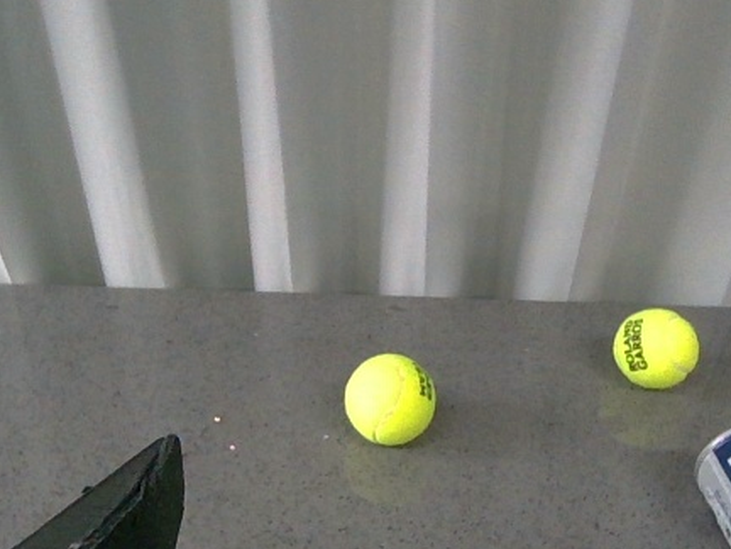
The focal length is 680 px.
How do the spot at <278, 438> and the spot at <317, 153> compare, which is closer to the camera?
spot at <278, 438>

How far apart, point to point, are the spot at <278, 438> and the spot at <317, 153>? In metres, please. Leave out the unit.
0.281

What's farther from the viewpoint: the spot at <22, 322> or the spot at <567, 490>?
spot at <22, 322>

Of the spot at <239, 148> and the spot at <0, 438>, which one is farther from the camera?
spot at <239, 148>

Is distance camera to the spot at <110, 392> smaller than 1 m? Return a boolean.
true

